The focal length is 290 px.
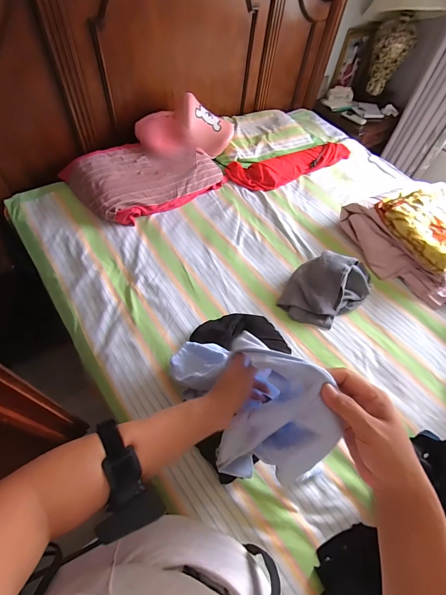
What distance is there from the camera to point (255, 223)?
121.9cm

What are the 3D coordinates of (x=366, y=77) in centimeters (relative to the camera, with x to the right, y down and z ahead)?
(99.3, -152.4, 201.4)

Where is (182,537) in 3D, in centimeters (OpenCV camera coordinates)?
(-5.3, 31.5, 38.3)

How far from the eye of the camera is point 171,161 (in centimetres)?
126.8

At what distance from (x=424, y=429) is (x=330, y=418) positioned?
2.219ft

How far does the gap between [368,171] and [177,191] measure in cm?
102.1

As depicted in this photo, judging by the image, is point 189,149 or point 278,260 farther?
point 189,149

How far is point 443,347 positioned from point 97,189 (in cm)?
134.0

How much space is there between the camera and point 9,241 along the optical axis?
3.806ft

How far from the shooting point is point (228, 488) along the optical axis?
69.2 cm

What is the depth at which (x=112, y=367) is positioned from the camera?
83.8 cm

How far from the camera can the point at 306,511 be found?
2.221 feet

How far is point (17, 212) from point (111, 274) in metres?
0.503

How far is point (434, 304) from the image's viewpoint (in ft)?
3.443

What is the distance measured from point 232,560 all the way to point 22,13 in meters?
1.461

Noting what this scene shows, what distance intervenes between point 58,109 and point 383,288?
1.438 m

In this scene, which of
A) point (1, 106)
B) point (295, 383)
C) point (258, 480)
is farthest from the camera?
point (1, 106)

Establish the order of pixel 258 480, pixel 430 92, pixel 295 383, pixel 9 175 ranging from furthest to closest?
pixel 430 92
pixel 9 175
pixel 258 480
pixel 295 383

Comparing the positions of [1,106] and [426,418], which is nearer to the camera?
[426,418]

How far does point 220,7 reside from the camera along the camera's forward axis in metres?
1.185

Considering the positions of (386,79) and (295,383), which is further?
(386,79)

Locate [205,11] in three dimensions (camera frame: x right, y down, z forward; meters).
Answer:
(-0.072, -1.151, 1.171)

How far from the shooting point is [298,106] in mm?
1847
